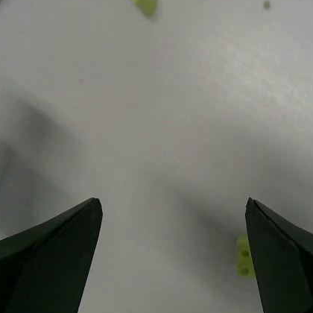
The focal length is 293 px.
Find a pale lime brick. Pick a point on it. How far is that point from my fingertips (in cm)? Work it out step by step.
Where the fingertips would meet: pixel (173, 205), depth: about 14.9 cm
Pale lime brick: pixel (244, 256), depth: about 25.0 cm
Forward = object depth - fingertip depth = 25.0 - 14.9 = 10.1 cm
Right of the fingertips: about 5.7 cm
Down from the fingertips: about 5.5 cm
Distance = sqrt(forward^2 + right^2 + down^2) = sqrt(10.1^2 + 5.7^2 + 5.5^2) = 12.8 cm
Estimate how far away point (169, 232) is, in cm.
28.8
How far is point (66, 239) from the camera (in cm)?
10.7
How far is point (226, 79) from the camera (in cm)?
24.8
